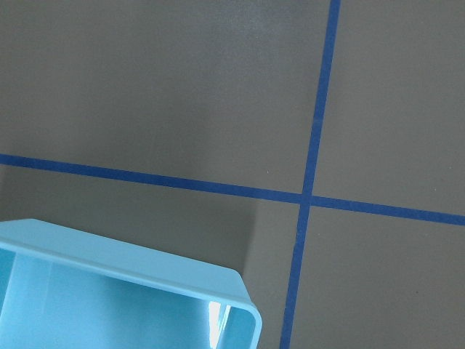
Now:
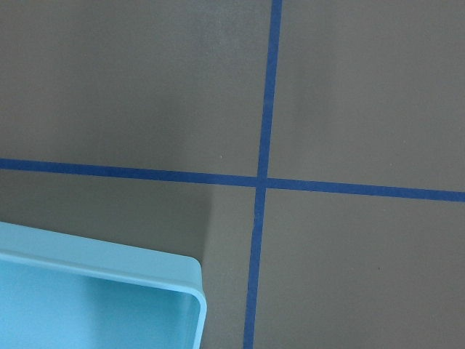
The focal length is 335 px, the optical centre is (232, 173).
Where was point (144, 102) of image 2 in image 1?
[196, 114]
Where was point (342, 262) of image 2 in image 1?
[381, 284]
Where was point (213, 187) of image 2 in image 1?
[258, 201]
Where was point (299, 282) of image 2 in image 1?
[337, 301]
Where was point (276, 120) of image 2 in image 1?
[324, 139]
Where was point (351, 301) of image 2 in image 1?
[387, 323]
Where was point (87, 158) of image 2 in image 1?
[137, 166]
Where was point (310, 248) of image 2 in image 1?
[350, 268]
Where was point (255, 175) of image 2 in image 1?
[300, 192]
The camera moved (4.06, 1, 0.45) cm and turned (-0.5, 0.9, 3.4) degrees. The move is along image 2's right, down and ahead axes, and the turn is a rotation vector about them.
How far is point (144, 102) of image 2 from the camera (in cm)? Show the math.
Match in image 1: (196, 114)
Lens distortion: small
With the camera's turn undone = (196, 114) rotated by (0.5, -0.9, -3.4) degrees = (187, 113)
Shift in x = 187 - 144 = 43 px
Pixels from centre = 187 - 232 = -45 px
Depth = (focal length * move right - pixels from centre * move ahead) / shift = (335 * 4.06 - (-45) * 0.45) / 43 = (1360.1 - (-20.25)) / 43 = 1380.35 / 43 = 32.1 cm
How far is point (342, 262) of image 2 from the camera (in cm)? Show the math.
Match in image 1: (381, 284)
Lens distortion: small
With the camera's turn undone = (381, 284) rotated by (0.5, -0.9, -3.4) degrees = (381, 271)
Shift in x = 381 - 342 = 39 px
Pixels from centre = 381 - 232 = 149 px
Depth = (focal length * move right - pixels from centre * move ahead) / shift = (335 * 4.06 - 149 * 0.45) / 39 = (1360.1 - 67.05) / 39 = 1293.05 / 39 = 33.2 cm
